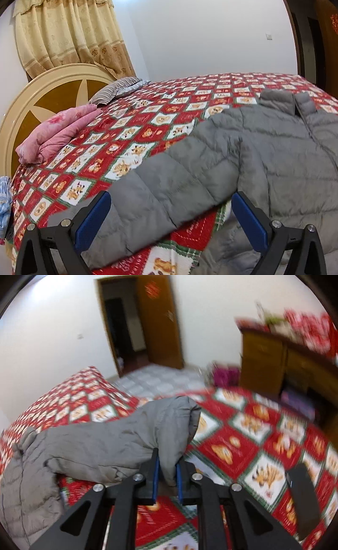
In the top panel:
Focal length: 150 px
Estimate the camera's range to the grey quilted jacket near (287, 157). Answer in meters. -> It's about 0.17 meters away.
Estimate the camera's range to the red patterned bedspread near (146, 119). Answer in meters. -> It's about 0.54 meters away.
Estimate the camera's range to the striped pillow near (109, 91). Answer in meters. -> It's about 1.21 meters away.
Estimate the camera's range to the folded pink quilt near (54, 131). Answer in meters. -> It's about 0.57 meters away.
